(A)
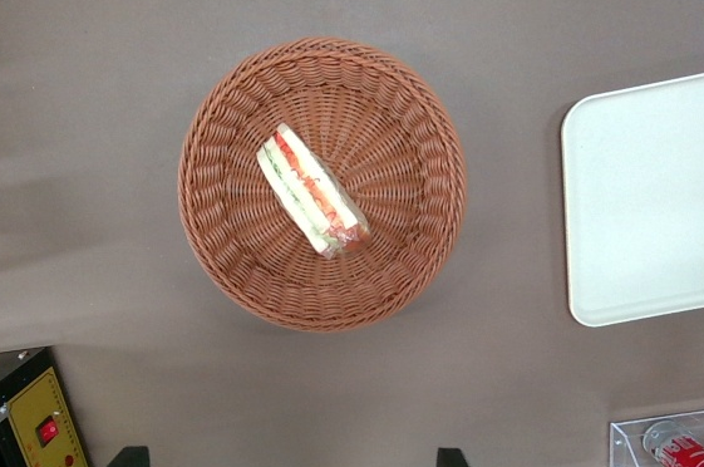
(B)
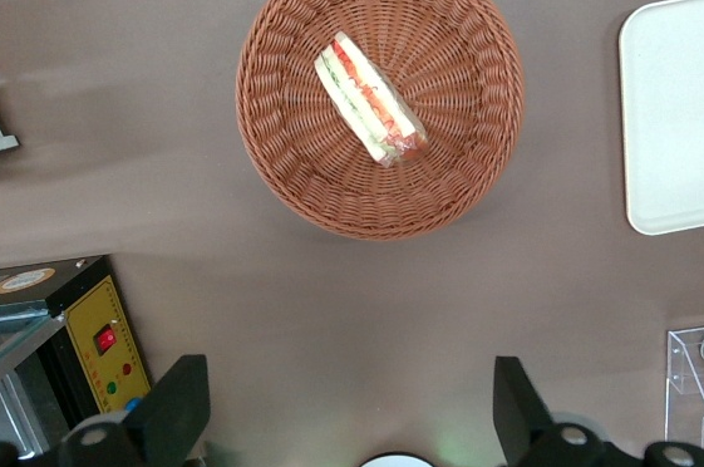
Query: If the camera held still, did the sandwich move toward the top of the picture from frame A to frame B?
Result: yes
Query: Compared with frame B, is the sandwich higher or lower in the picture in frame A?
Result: lower
